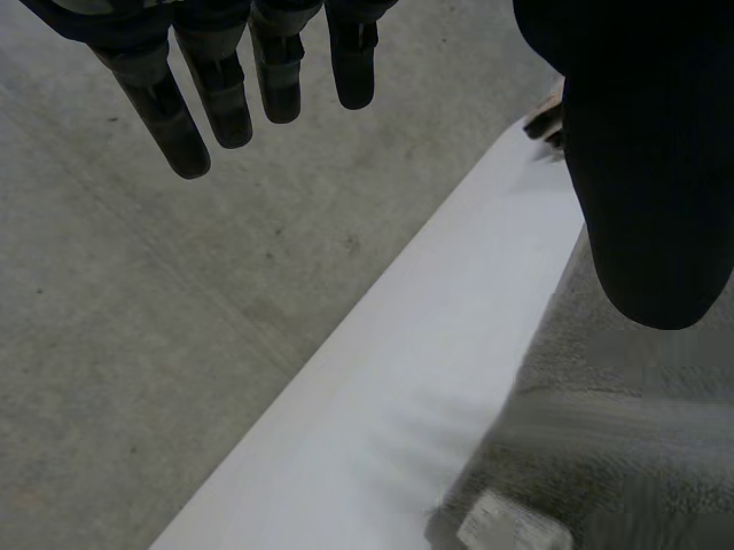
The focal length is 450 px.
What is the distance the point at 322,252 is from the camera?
71.1 cm

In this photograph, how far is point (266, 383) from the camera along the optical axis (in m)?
0.656

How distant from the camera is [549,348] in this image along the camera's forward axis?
1.023 ft

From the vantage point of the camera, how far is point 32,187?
547mm

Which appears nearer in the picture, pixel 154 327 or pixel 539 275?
pixel 539 275

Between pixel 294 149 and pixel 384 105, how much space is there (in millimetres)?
194

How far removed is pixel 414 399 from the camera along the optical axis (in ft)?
1.267

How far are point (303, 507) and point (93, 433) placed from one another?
0.333 m

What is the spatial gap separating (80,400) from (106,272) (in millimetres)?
162

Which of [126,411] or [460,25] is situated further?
[460,25]

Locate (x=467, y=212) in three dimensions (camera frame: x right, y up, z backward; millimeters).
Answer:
(149, 100, -678)

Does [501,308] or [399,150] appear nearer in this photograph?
[501,308]

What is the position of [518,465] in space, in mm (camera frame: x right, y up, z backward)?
(86, -107, -256)

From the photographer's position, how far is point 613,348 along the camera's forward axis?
27.1cm

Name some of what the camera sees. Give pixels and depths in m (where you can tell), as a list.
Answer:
- small white label (510, 526)
- towel (619, 435): 0.225 m

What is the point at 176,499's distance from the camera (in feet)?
1.934

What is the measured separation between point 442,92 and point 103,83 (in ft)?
1.830

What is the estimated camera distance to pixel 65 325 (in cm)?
55.1
